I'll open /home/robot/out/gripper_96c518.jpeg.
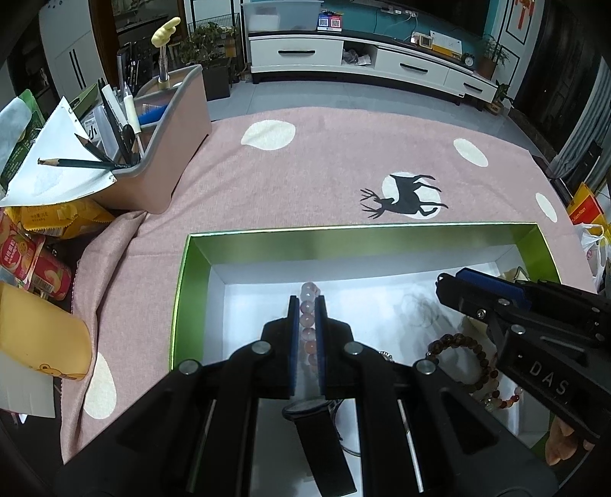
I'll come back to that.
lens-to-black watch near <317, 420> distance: 9.7 centimeters
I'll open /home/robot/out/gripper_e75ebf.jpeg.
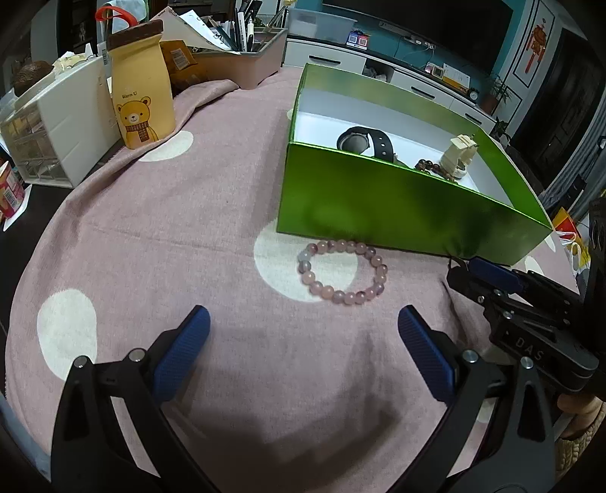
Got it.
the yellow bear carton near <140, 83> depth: 14.4 centimeters
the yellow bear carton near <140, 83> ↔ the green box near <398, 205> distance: 25.2 centimeters
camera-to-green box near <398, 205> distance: 13.3 centimeters
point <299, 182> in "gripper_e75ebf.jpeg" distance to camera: 12.5 centimeters
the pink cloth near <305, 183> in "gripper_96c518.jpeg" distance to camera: 23.7 centimeters
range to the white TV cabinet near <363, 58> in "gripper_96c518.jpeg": 123.7 centimeters
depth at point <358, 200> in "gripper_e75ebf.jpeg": 13.2 centimeters
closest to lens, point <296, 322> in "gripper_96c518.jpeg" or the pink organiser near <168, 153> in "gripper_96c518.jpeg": point <296, 322> in "gripper_96c518.jpeg"
